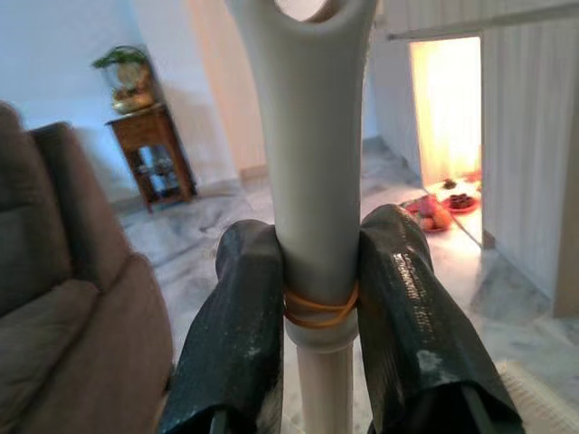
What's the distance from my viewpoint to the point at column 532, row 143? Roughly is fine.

1.00 m

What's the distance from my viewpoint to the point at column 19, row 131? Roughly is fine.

0.83 m

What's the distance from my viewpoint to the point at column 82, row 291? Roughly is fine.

0.84 m

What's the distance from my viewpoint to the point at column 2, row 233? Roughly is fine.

0.78 m

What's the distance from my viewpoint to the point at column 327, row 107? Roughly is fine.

0.07 m

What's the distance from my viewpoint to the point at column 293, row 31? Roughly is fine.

0.06 m

